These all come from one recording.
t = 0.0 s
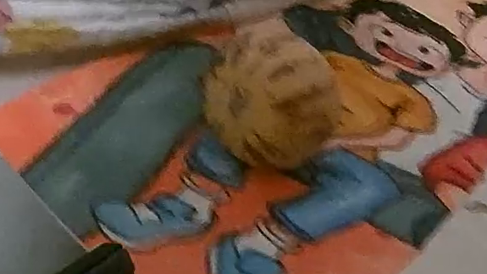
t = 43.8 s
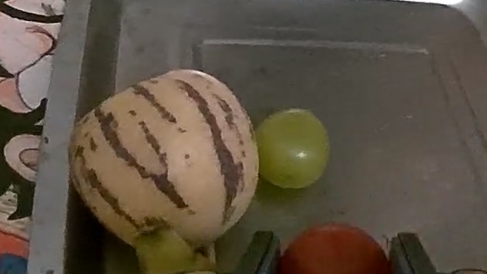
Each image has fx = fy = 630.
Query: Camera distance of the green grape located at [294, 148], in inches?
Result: 7.9 in
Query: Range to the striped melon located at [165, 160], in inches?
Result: 6.0 in
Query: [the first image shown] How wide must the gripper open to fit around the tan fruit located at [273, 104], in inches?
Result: 2.0 in
